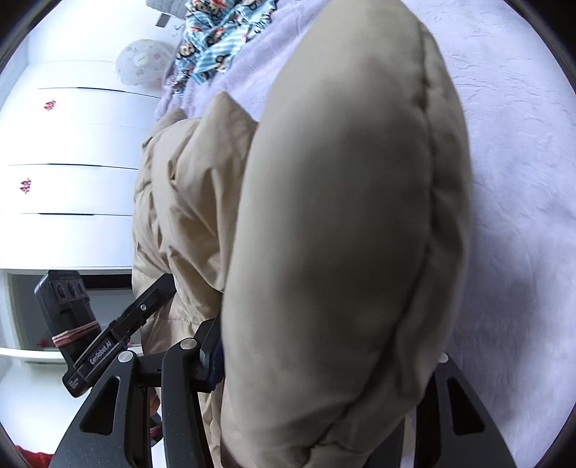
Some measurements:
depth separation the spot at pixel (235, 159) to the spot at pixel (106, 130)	1070 millimeters.
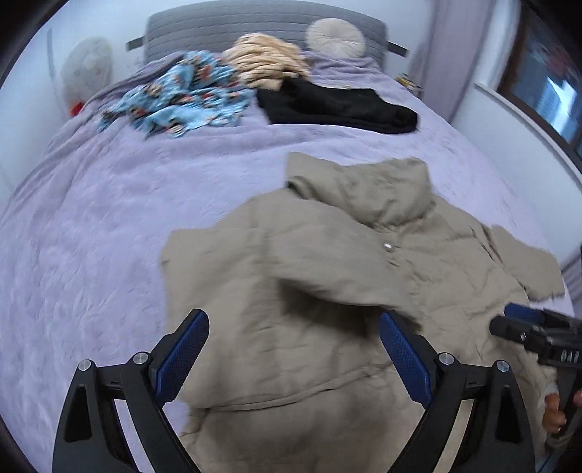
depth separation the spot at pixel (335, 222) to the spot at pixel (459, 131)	917 millimeters.
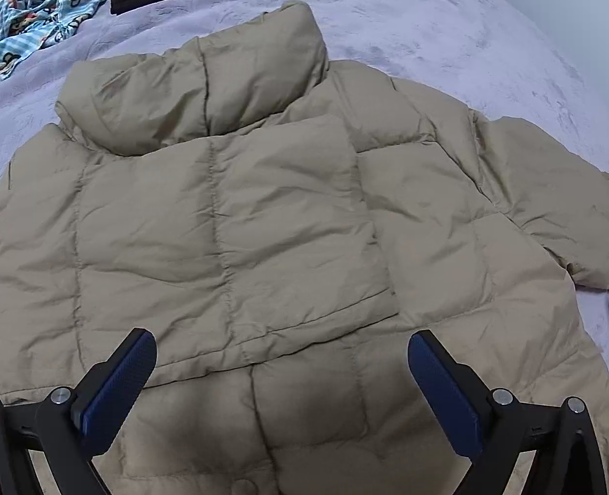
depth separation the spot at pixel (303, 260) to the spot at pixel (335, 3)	140 millimeters.
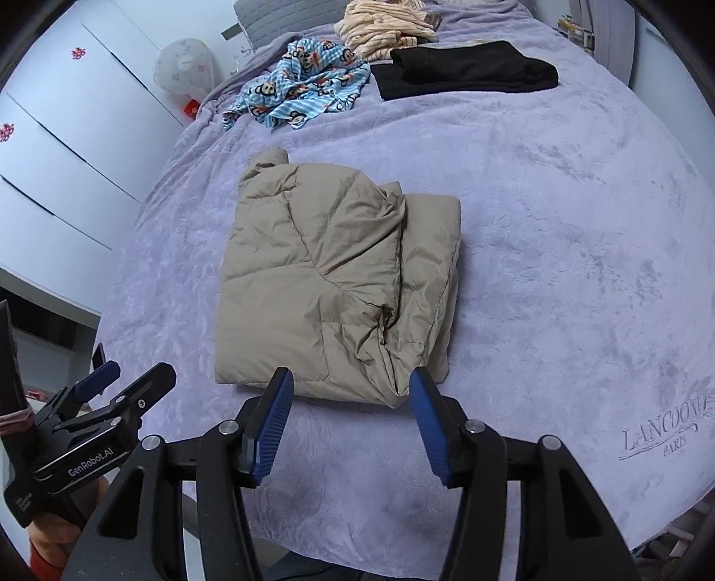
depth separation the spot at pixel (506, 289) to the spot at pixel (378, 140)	172 millimeters.
